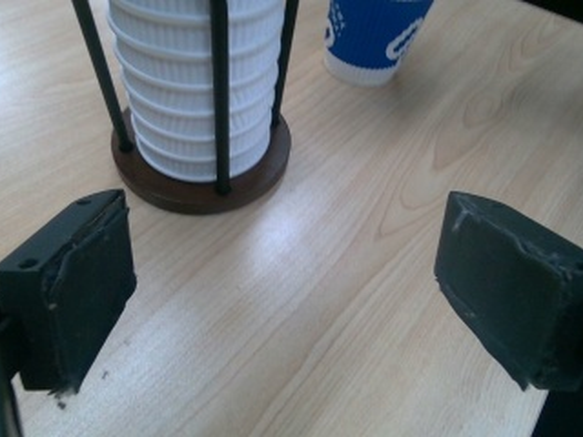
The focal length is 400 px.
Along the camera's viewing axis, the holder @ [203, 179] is 8.2 in out.
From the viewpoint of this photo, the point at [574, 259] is 2.9 in away.
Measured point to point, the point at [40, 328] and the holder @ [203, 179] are 5.9 in apart.
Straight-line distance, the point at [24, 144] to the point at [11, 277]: 8.2 in.
